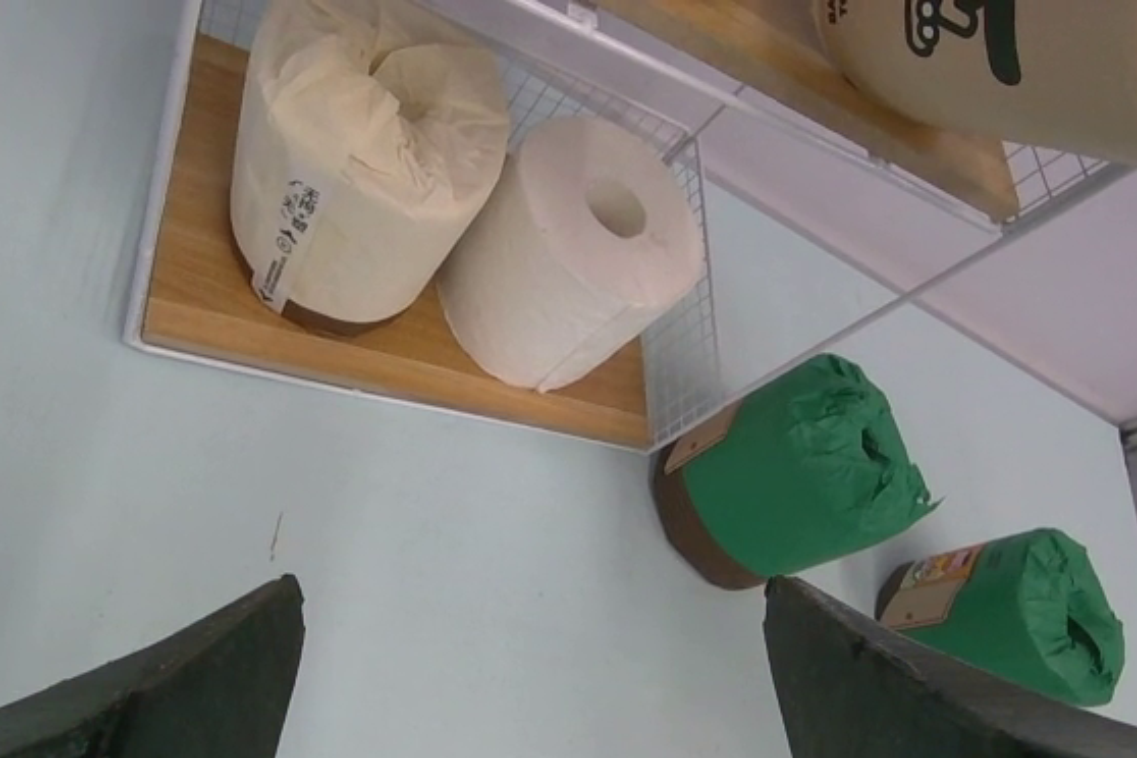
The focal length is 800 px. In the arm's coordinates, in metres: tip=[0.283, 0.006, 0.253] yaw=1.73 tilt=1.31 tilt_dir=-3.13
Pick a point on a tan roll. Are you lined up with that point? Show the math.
Tan roll: pixel (1083, 76)
Spot straight below the gripper: (264, 723)
Gap right in the picture ≈ 0.123 m
Gap up in the picture ≈ 0.135 m
Picture right, in the arm's axes = (cos(yaw), sin(yaw)) = (cos(1.73), sin(1.73)) = (-0.159, 0.987)
Picture up, in the arm's axes = (-sin(yaw), cos(yaw)) = (-0.987, -0.159)
Move = gap right × picture right + gap up × picture up = 0.123 × (-0.159, 0.987) + 0.135 × (-0.987, -0.159) = (-0.153, 0.100) m
Goal = tip + move = (0.283, 0.006) + (-0.153, 0.100) = (0.130, 0.106) m
Length of the move = √((-0.153)² + 0.100²) = 0.183 m
Lined up (within 0.02 m)? 0.183 ≥ 0.02, so no
